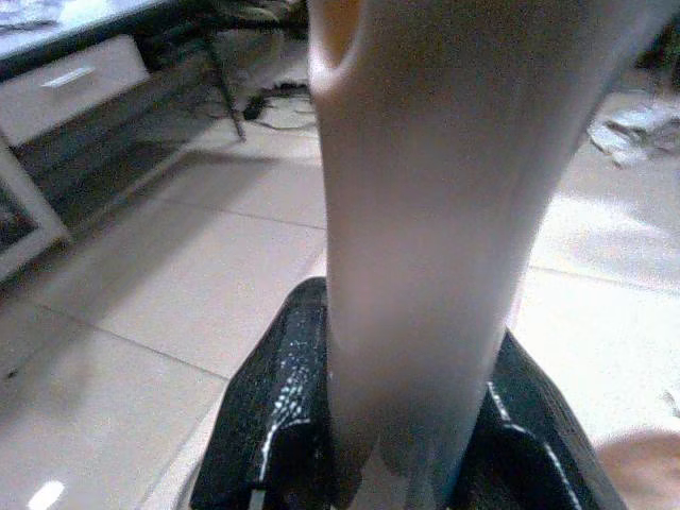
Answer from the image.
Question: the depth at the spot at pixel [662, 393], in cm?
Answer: 76 cm.

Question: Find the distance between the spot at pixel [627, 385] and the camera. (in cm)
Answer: 78 cm.

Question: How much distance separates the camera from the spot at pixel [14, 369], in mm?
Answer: 963 mm.

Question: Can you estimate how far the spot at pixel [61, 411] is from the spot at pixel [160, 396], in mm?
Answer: 208 mm.

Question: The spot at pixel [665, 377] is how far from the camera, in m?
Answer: 0.78 m.

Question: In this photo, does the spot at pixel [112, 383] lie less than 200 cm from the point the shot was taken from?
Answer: Yes.

